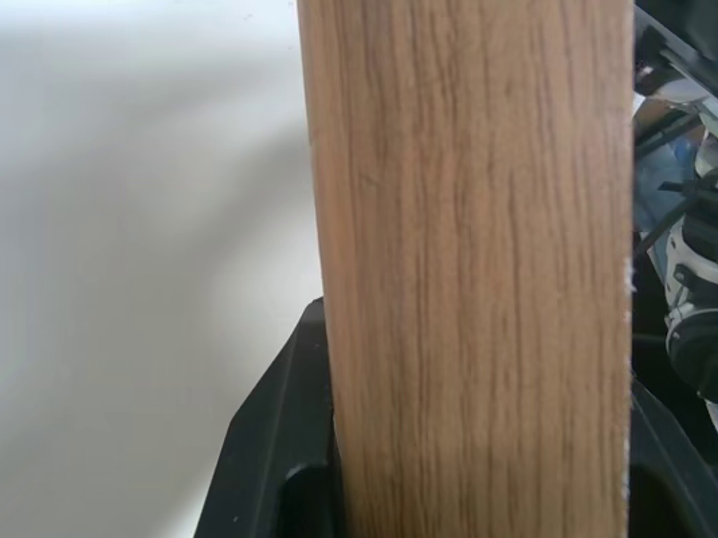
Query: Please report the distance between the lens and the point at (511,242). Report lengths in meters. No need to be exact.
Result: 0.06 m
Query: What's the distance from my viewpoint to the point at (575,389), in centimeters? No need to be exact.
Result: 6 cm
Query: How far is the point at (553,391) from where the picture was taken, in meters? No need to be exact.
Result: 0.06 m
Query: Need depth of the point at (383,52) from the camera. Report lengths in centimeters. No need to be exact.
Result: 6 cm
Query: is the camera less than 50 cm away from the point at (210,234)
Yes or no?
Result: yes
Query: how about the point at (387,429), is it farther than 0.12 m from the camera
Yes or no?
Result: no
